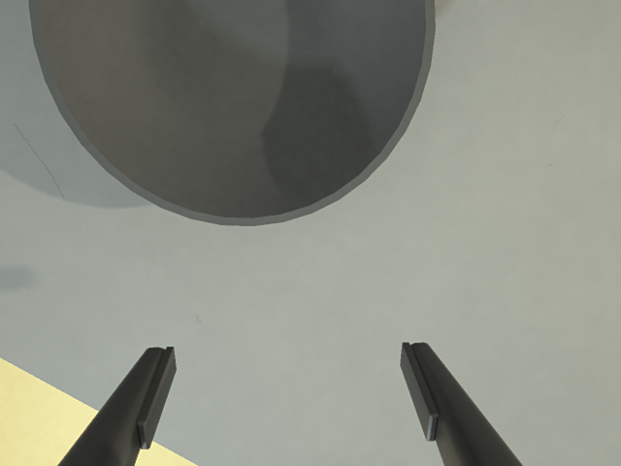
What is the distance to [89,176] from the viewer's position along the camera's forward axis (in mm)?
183

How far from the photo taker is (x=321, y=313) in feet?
0.68

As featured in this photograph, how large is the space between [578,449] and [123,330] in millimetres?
235

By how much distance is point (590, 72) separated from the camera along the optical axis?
0.588 feet

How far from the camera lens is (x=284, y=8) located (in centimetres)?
16.3

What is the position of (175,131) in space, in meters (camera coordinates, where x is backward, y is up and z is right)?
(-0.171, 0.037, -0.050)

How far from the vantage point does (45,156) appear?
0.18m

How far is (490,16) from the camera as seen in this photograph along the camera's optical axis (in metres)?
0.17

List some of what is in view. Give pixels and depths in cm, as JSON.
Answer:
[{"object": "bowl", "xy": [237, 96], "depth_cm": 17.2}]

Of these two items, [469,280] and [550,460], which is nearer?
[469,280]

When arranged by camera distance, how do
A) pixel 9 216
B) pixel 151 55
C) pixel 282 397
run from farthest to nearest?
pixel 282 397, pixel 9 216, pixel 151 55

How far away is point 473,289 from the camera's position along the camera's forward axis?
20.8cm

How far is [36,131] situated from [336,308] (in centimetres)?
14.0

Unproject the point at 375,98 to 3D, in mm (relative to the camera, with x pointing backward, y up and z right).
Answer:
(-162, 47, 23)

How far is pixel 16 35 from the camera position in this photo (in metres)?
0.17

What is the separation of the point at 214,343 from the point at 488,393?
13.4 cm

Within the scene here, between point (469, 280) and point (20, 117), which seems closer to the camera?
point (20, 117)

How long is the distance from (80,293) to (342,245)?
114mm
